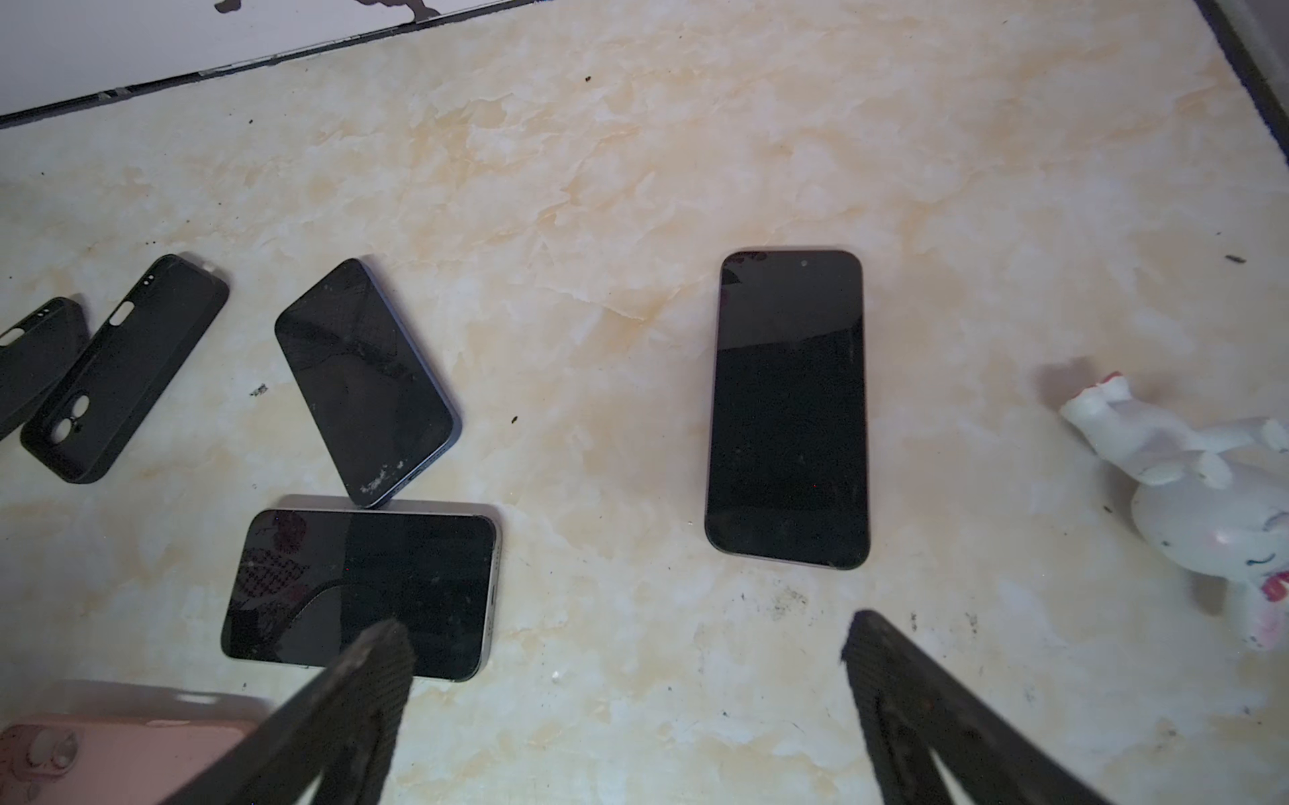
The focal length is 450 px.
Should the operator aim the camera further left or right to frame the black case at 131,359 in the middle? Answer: Left
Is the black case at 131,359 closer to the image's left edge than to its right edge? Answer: Yes
